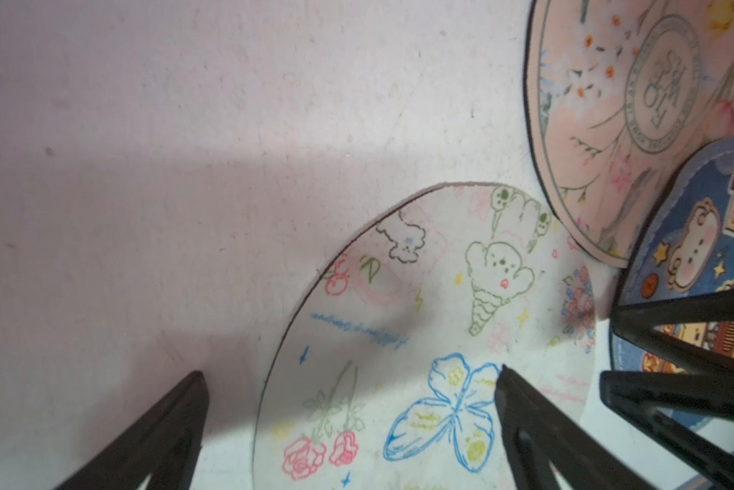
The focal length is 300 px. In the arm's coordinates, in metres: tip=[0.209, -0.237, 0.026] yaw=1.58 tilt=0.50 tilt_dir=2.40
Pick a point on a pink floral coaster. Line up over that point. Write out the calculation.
Pink floral coaster: at (641, 62)
Where the gripper would land: (332, 361)
Offset right in the picture ≈ 0.158 m
Offset up in the picture ≈ 0.116 m
Picture right, in the arm's axes = (cos(yaw), sin(yaw)) = (cos(1.58), sin(1.58)) = (-0.009, 1.000)
Picture up, in the arm's axes = (-sin(yaw), cos(yaw)) = (-1.000, -0.009)
Move = offset right × picture right + offset up × picture up = 0.158 × (-0.009, 1.000) + 0.116 × (-1.000, -0.009) = (-0.117, 0.157) m
Target = tip + move = (0.209, -0.237) + (-0.117, 0.157) = (0.092, -0.080) m
Distance to move = √((-0.117)² + 0.157²) = 0.196 m
Lined up already (within 0.02 m)? 0.196 ≥ 0.02, so no
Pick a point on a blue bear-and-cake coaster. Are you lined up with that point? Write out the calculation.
Blue bear-and-cake coaster: at (691, 261)
Where the gripper would land: (332, 361)
Offset right in the picture ≈ 0.220 m
Offset up in the picture ≈ 0.017 m
Picture right, in the arm's axes = (cos(yaw), sin(yaw)) = (cos(1.58), sin(1.58)) = (-0.009, 1.000)
Picture up, in the arm's axes = (-sin(yaw), cos(yaw)) = (-1.000, -0.009)
Move = offset right × picture right + offset up × picture up = 0.220 × (-0.009, 1.000) + 0.017 × (-1.000, -0.009) = (-0.019, 0.220) m
Target = tip + move = (0.209, -0.237) + (-0.019, 0.220) = (0.190, -0.017) m
Distance to move = √((-0.019)² + 0.220²) = 0.221 m
Lined up (within 0.02 m)? 0.221 ≥ 0.02, so no
